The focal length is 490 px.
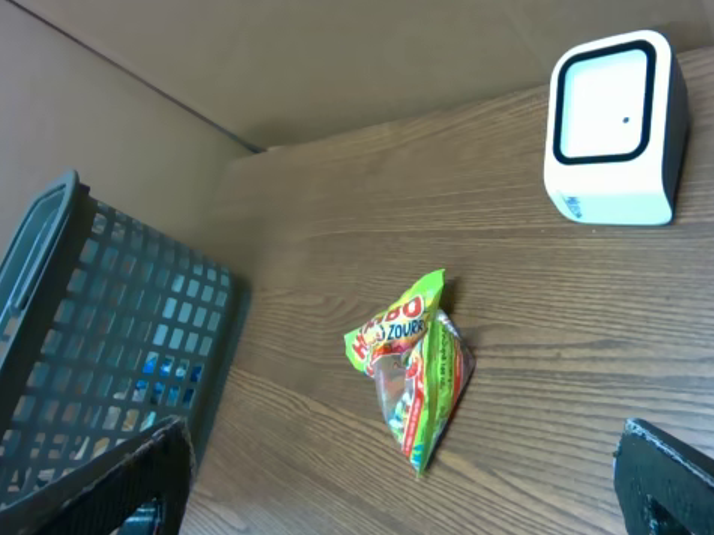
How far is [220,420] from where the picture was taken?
70.8cm

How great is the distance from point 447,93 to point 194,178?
25.97 inches

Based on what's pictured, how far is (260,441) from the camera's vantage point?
62.2cm

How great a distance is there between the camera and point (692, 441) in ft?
0.961

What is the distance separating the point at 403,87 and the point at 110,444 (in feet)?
1.841

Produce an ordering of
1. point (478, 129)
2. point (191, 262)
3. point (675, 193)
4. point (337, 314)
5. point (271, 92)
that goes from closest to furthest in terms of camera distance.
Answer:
point (675, 193)
point (478, 129)
point (337, 314)
point (191, 262)
point (271, 92)

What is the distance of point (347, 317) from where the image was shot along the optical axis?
584mm

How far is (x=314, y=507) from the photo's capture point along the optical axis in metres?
0.516

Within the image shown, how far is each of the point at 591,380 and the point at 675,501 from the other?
31.4 centimetres

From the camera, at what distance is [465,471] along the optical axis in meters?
0.404

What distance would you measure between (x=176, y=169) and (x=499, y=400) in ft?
2.807

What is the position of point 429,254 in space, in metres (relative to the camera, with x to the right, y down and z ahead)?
(0.079, -0.014, 0.523)

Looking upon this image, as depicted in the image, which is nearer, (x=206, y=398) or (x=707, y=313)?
(x=707, y=313)

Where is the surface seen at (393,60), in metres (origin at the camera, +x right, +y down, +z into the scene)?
(0.042, -0.237, 0.556)

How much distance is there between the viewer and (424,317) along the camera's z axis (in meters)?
0.436

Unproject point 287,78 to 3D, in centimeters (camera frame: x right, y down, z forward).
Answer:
(-9.5, -26.3, 68.9)

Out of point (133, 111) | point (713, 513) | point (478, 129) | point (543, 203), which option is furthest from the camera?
point (133, 111)

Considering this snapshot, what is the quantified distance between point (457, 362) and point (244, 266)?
49.4 cm

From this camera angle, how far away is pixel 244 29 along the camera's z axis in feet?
2.012

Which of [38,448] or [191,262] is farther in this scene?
[191,262]

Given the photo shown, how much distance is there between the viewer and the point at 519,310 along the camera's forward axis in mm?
419

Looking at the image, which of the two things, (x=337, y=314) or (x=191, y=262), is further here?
(x=191, y=262)

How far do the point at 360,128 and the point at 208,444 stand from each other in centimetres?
50.8
